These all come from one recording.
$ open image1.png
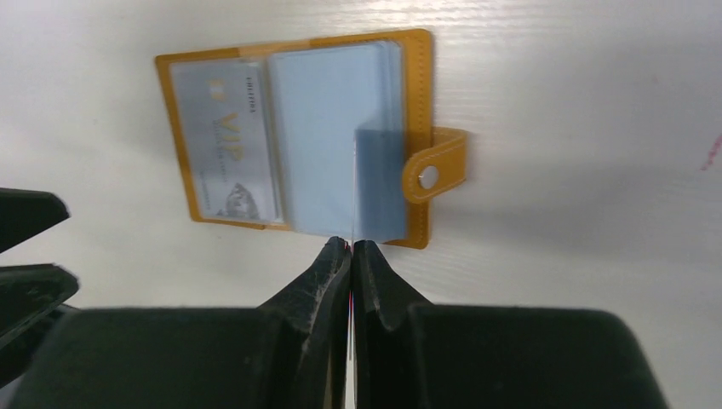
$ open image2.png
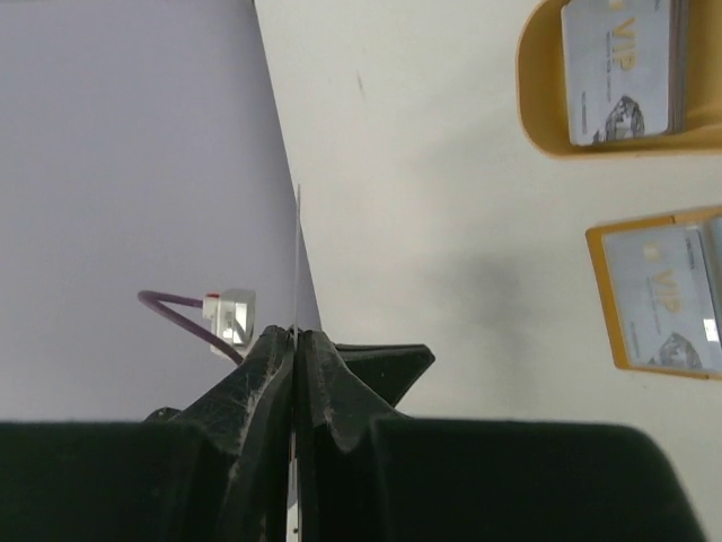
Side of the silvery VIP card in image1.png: left.
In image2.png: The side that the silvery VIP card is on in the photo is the right.
